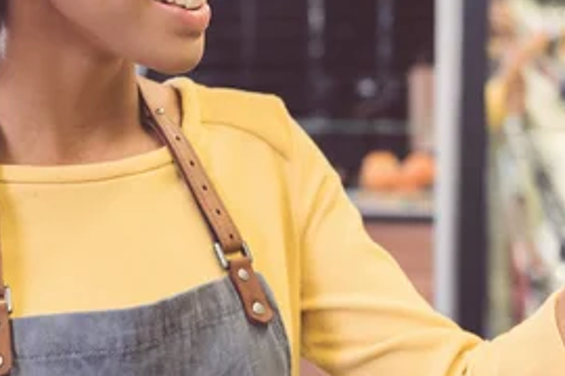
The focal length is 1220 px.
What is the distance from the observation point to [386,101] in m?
6.25

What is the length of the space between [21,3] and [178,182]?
246mm

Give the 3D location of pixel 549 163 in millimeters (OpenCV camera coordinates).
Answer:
(767, -69, 3477)

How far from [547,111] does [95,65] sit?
351 centimetres

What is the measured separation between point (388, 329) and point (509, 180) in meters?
3.58

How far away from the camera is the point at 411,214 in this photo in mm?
4067

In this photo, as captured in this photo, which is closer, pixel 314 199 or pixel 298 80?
pixel 314 199

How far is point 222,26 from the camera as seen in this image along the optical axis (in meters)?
6.13

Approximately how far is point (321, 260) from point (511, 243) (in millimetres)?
3079

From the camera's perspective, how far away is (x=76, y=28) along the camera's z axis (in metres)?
1.21

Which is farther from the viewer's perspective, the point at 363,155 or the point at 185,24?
the point at 363,155

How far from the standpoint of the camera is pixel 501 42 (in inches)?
244

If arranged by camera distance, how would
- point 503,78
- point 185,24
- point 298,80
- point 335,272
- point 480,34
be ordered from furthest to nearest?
point 298,80 > point 503,78 > point 480,34 > point 335,272 > point 185,24

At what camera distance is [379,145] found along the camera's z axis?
5637 millimetres

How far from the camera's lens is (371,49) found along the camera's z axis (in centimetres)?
623

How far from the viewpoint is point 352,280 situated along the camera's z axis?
4.36 ft

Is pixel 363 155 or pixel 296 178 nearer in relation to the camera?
pixel 296 178

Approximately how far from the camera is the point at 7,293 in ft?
3.78

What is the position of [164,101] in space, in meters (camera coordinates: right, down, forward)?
(-0.13, -0.10, 1.37)

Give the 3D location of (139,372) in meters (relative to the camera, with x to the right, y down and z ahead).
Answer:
(-0.14, 0.17, 1.17)

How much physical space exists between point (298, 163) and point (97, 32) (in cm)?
33

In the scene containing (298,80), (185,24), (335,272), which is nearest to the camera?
(185,24)

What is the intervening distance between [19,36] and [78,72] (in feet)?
0.24
